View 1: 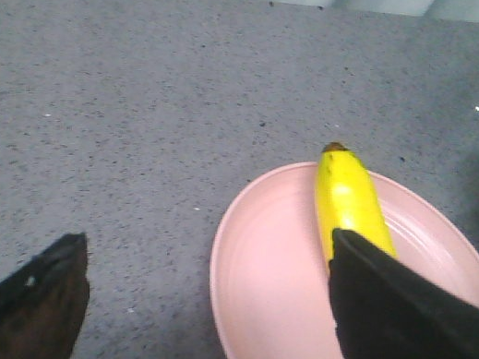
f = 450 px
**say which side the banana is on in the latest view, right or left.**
Right.

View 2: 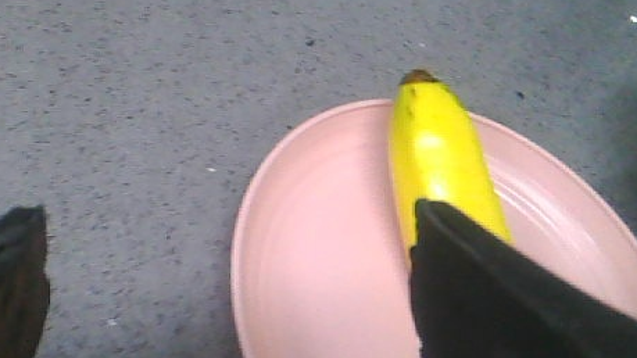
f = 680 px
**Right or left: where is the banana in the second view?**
Right.

